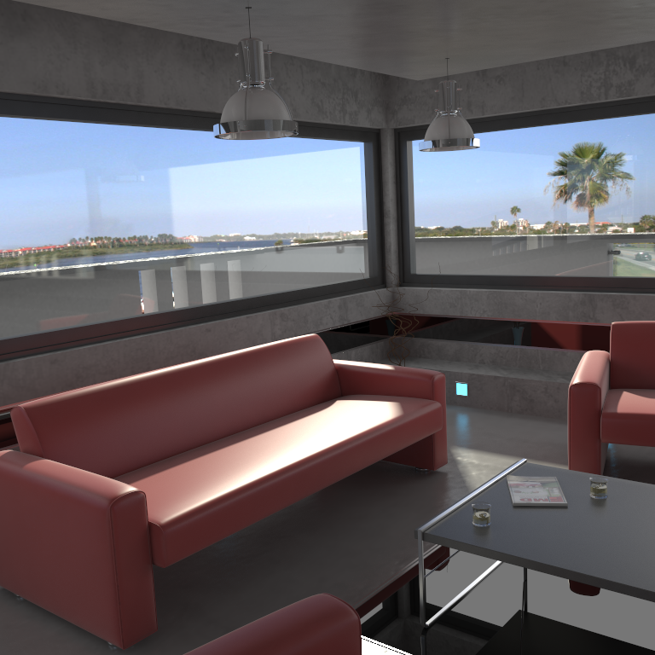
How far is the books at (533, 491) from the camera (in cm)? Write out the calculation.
Edges: (509, 491), (562, 492)
Physical span ≈ 24.1 cm
Apparent span = √((562 − 509)² + (492 − 491)²) = 53 px
Focal length ≈ 760 px
Distance = focal length × physical span ÷ apparent span = 760 × 24.1 ÷ 53 = 345.6 cm
